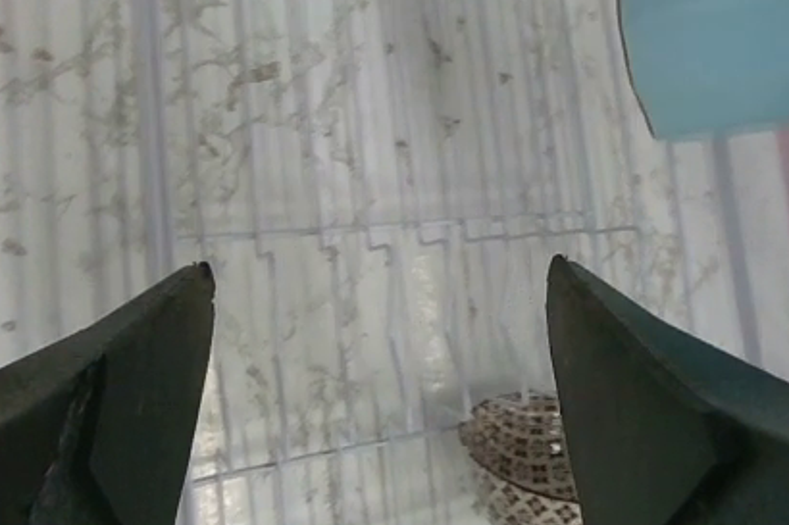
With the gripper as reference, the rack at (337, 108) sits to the left.
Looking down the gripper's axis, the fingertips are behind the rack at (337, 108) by 22 cm.
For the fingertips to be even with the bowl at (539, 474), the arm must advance 4 cm.
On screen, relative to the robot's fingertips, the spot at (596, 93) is higher.
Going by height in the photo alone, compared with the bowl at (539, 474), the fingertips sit higher.
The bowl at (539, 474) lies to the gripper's right.
